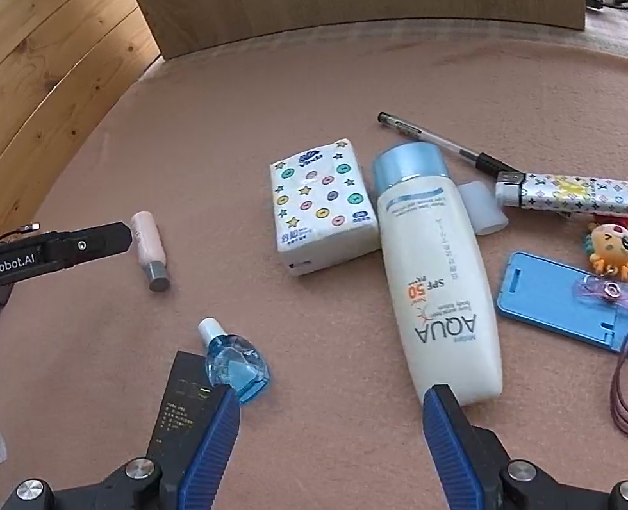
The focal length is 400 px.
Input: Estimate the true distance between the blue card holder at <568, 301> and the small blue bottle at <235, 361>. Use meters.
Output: approx. 0.170 m
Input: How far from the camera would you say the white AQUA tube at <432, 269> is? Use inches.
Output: approx. 6.8 in
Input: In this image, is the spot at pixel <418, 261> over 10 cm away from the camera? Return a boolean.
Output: true
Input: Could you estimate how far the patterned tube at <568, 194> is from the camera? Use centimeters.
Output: approx. 17.0 cm
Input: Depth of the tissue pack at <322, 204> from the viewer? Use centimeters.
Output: approx. 21.0 cm
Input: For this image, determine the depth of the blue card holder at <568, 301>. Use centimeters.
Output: approx. 16.1 cm
